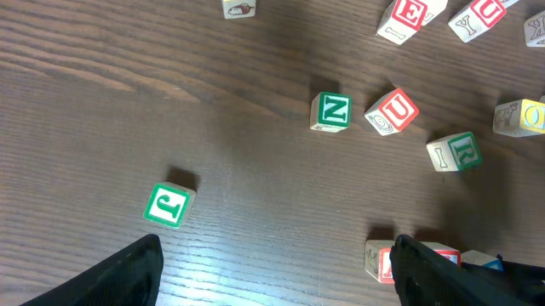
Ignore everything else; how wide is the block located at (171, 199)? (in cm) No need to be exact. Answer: around 3 centimetres
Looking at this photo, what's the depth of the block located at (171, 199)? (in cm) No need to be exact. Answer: around 22 centimetres
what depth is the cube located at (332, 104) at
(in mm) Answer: around 244 millimetres
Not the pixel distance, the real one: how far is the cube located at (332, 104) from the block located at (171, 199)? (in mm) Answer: around 157 millimetres
